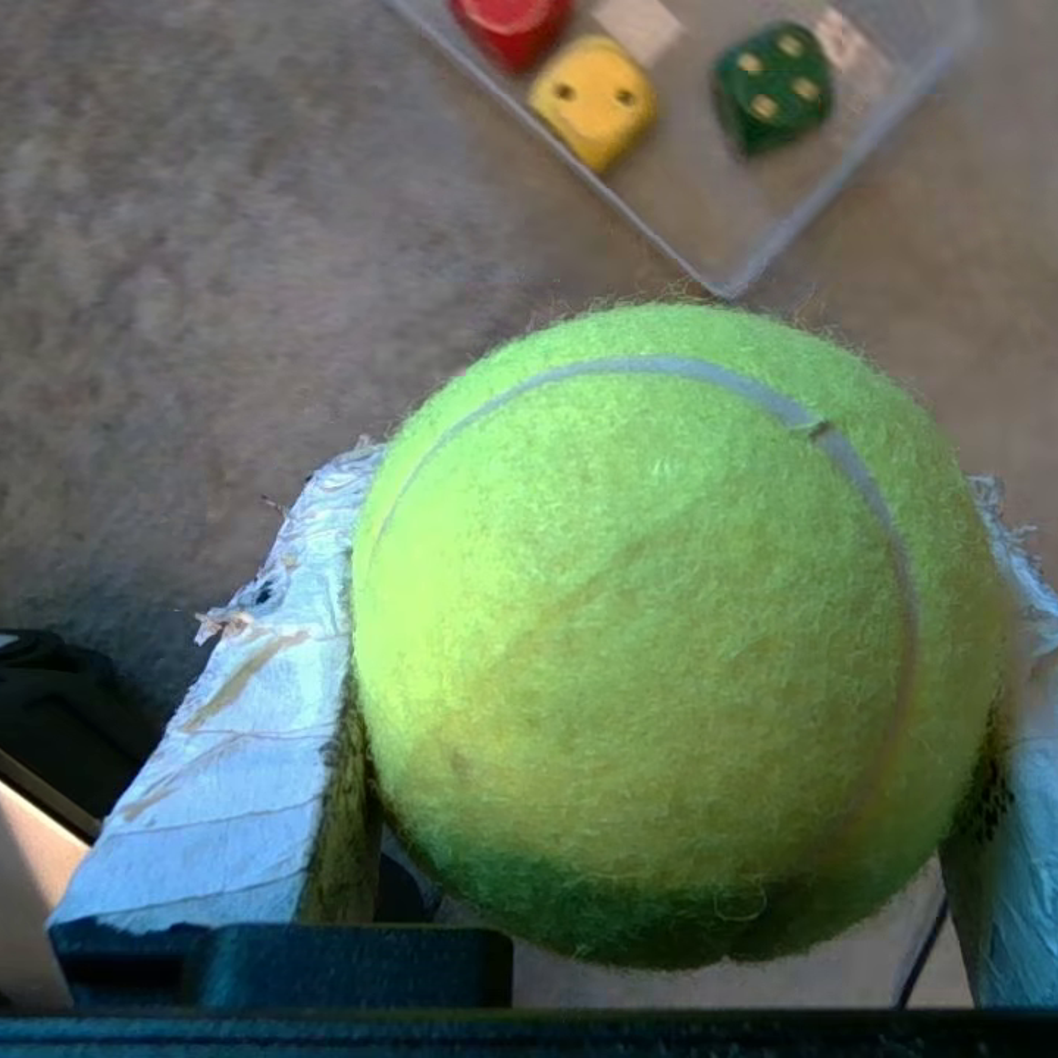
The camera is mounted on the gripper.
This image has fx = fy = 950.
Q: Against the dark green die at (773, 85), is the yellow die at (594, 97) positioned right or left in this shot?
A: left
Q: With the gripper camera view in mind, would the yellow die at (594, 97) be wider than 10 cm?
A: no
